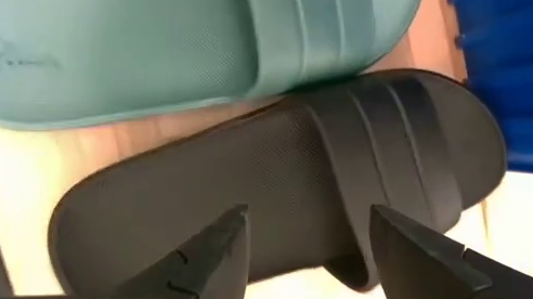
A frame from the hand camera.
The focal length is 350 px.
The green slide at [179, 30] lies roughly 138 mm from the fingertips.
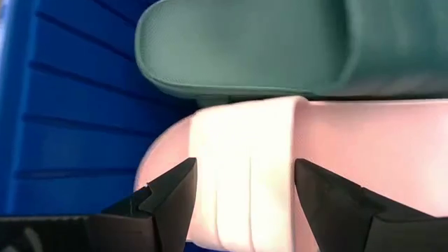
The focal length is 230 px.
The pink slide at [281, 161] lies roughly 19 mm from the fingertips.
